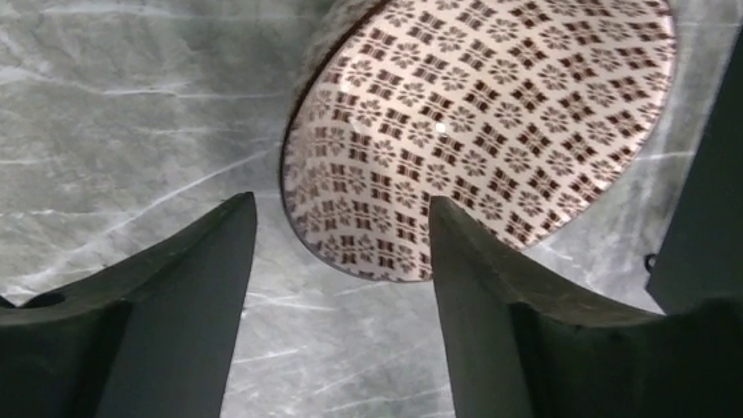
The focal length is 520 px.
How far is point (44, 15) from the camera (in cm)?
14.7
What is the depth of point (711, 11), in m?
0.23
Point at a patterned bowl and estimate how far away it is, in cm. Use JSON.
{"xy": [491, 76], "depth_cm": 17.0}
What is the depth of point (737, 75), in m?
0.21
